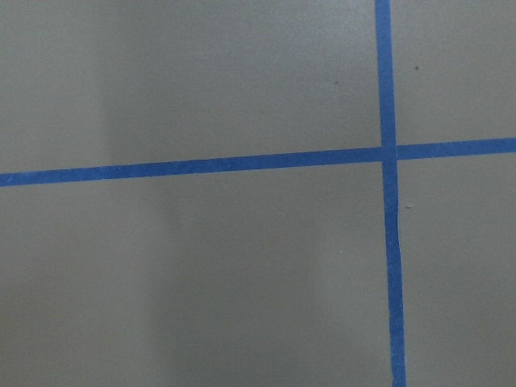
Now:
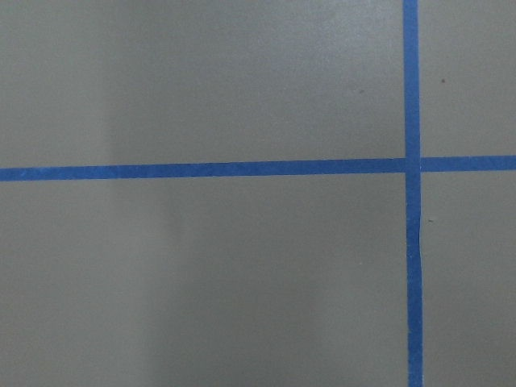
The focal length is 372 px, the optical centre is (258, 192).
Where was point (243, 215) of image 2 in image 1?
[225, 210]
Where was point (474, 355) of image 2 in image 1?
[454, 334]
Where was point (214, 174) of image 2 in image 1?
[195, 171]
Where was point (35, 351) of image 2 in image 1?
[35, 347]
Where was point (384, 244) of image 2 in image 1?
[364, 232]
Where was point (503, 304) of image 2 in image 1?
[481, 285]
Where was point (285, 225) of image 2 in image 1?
[266, 217]
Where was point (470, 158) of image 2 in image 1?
[445, 144]
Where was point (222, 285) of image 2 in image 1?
[209, 277]
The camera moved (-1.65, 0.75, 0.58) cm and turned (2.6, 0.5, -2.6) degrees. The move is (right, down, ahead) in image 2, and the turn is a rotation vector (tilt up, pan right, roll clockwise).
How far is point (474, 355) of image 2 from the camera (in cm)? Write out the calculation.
In image 1: (454, 334)
Lens distortion: small
With the camera's turn undone = (454, 334) rotated by (-2.6, -0.5, 2.6) degrees = (446, 362)
Parallax in x = 446 - 474 = -28 px
Pixels from centre = 446 - 258 = 188 px
Depth = (focal length * move right - pixels from centre * move ahead) / parallax = (372 * (-1.65) - 188 * 0.58) / (-28) = (-613.8 - 109.04) / (-28) = -722.84 / (-28) = 25.8 cm
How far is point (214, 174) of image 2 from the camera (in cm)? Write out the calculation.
In image 1: (195, 171)
Lens distortion: small
With the camera's turn undone = (195, 171) rotated by (-2.6, -0.5, 2.6) degrees = (192, 185)
Parallax in x = 192 - 214 = -22 px
Pixels from centre = 192 - 258 = -66 px
Depth = (focal length * move right - pixels from centre * move ahead) / parallax = (372 * (-1.65) - (-66) * 0.58) / (-22) = (-613.8 - (-38.28)) / (-22) = -575.52 / (-22) = 26.2 cm
